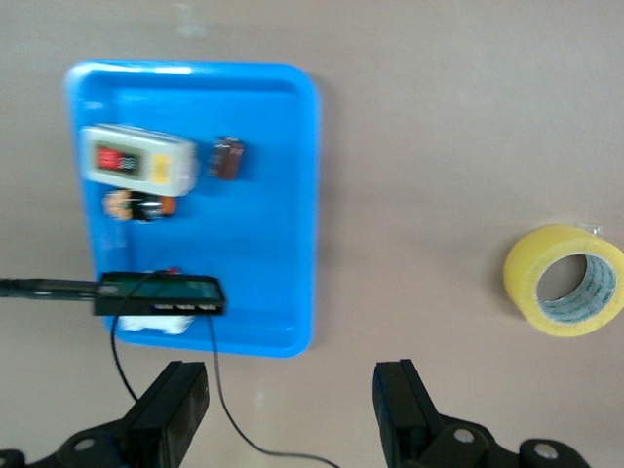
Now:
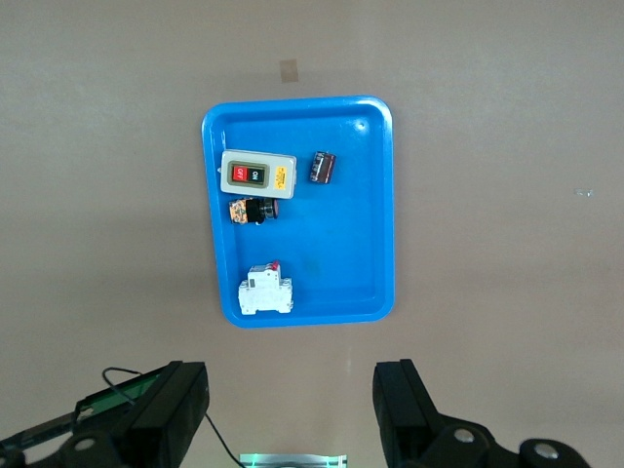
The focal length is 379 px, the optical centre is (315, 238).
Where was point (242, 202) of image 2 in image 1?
[121, 193]
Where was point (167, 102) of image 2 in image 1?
[31, 50]
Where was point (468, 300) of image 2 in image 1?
[412, 346]
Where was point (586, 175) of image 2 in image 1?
[595, 207]
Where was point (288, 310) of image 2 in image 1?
[180, 331]
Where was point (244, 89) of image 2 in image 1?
[130, 41]
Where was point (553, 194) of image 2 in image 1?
[543, 227]
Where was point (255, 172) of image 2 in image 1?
[129, 158]
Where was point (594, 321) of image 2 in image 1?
[576, 393]
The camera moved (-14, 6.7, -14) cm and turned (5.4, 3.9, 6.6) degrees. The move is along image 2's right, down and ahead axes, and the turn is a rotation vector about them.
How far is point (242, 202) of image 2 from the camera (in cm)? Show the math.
Match in image 1: (121, 193)
Lens distortion: small
With the camera's turn undone = (121, 193) rotated by (-5.4, -3.9, -6.6) degrees = (86, 253)
Shift in x = 86 - 242 = -156 px
Pixels from centre = 86 - 315 = -229 px
Depth = (focal length * move right - pixels from centre * move ahead) / shift = (379 * (-14) - (-229) * (-14)) / (-156) = (-5306 - 3206) / (-156) = -8512 / (-156) = 54.6 cm
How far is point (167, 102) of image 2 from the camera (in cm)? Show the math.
Match in image 1: (31, 50)
Lens distortion: small
With the camera's turn undone = (31, 50) rotated by (-5.4, -3.9, -6.6) degrees = (-18, 119)
Shift in x = -18 - 167 = -185 px
Pixels from centre = -18 - 315 = -333 px
Depth = (focal length * move right - pixels from centre * move ahead) / shift = (379 * (-14) - (-333) * (-14)) / (-185) = (-5306 - 4662) / (-185) = -9968 / (-185) = 53.9 cm
